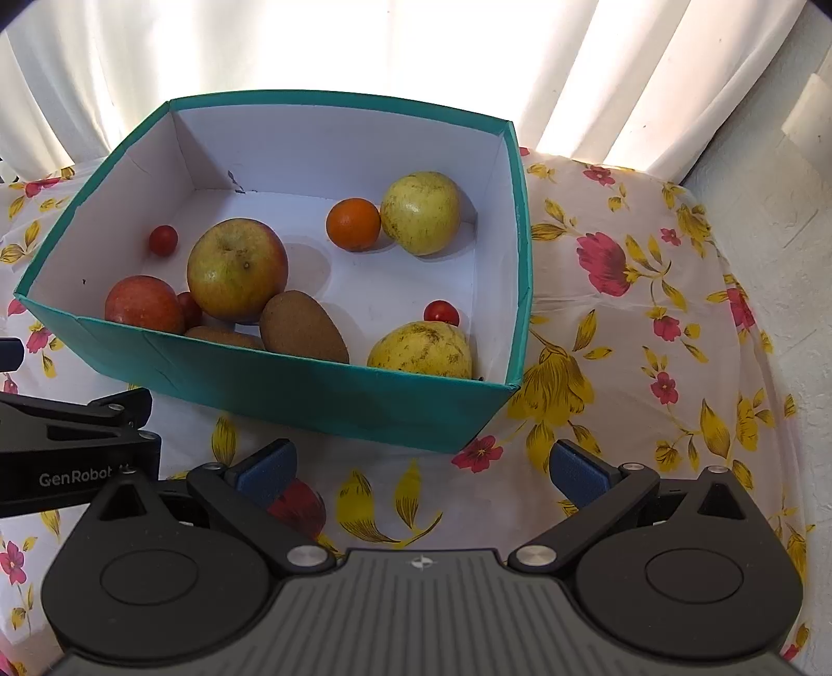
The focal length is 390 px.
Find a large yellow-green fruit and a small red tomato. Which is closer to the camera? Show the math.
Large yellow-green fruit: pixel (434, 348), depth ~ 20.2 cm
Small red tomato: pixel (440, 311), depth ~ 25.7 cm
Comparison: 20.2 < 25.7
Closer: large yellow-green fruit
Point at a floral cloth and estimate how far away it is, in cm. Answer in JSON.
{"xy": [648, 364], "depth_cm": 28.7}
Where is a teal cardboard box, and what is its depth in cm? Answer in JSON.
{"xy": [275, 158], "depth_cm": 28.2}
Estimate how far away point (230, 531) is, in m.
0.063
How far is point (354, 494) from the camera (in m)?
0.217
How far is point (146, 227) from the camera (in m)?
0.256
